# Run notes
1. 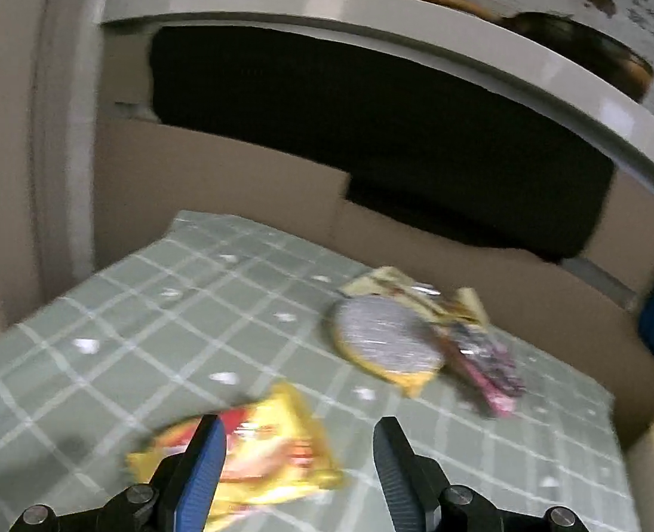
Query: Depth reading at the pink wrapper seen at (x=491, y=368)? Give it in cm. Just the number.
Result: 30.2
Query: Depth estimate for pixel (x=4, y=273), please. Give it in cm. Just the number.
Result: 51.5
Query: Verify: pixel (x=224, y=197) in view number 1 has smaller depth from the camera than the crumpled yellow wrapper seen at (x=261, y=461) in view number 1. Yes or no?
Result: no
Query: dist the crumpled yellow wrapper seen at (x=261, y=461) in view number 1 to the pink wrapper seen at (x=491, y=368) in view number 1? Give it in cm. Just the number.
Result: 22.4
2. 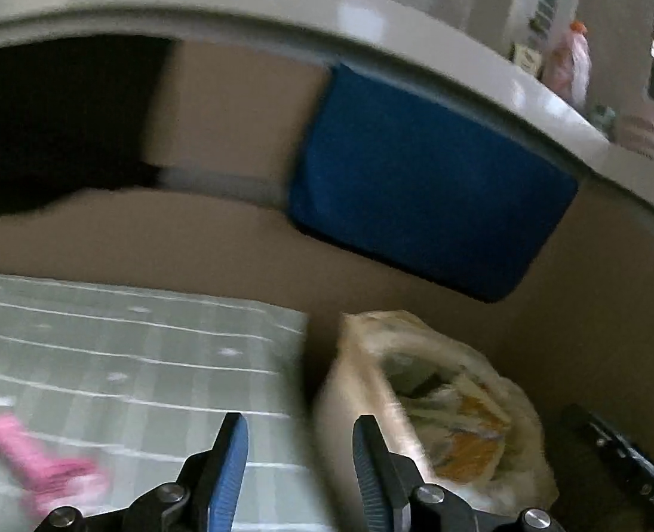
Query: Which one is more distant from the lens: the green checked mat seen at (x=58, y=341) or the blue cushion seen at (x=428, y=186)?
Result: blue cushion
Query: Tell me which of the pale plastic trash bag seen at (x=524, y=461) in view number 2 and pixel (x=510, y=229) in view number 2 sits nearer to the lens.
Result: pale plastic trash bag seen at (x=524, y=461) in view number 2
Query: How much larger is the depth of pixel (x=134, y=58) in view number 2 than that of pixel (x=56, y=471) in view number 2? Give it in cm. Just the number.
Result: 10.9
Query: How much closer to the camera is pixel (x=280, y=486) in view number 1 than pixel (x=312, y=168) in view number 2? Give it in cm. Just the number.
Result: 18.5
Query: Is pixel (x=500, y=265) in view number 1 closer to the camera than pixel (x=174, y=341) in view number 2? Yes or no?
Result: no
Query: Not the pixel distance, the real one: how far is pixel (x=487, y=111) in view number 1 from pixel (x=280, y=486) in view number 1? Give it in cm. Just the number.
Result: 41.4
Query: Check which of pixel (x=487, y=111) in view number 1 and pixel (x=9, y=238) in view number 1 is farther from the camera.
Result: pixel (x=9, y=238) in view number 1
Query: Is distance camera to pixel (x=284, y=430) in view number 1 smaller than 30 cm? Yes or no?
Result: yes
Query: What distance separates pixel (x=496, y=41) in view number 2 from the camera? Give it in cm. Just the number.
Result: 67.4
